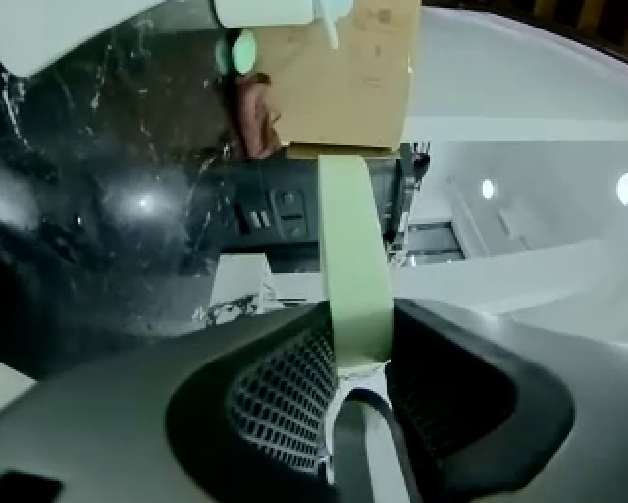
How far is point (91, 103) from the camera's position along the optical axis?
0.152 m

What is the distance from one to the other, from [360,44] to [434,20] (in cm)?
177.2

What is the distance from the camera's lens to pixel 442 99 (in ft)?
2.689

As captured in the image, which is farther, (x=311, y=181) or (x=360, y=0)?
(x=311, y=181)

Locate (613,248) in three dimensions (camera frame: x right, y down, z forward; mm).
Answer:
(1837, 125, 1348)

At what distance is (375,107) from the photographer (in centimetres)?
52.0

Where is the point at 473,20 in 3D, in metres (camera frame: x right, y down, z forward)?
(1.198, -1.690, 1.558)

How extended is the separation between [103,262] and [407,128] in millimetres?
825

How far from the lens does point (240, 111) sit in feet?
1.456

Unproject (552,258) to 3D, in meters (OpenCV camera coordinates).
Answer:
(1.382, 0.126, 1.455)

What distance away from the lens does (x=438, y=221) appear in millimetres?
4977

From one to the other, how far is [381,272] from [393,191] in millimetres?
1161

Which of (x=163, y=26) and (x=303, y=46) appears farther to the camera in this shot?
(x=303, y=46)

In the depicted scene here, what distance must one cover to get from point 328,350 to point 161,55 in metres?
0.275

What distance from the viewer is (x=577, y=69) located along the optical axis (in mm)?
1015

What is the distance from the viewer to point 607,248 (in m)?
1.400

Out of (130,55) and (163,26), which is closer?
(130,55)

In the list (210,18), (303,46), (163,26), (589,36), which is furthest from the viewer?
(589,36)

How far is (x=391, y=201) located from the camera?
124.3 cm

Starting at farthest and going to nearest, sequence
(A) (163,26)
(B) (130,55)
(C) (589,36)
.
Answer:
(C) (589,36), (A) (163,26), (B) (130,55)

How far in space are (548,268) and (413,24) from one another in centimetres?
165.9

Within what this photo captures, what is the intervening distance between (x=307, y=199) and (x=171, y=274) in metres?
0.961

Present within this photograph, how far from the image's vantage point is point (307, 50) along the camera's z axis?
43.4 centimetres
